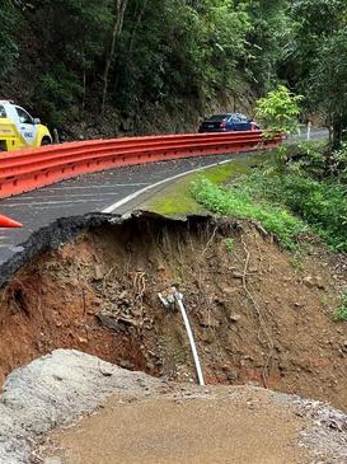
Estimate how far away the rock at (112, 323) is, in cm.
806.2
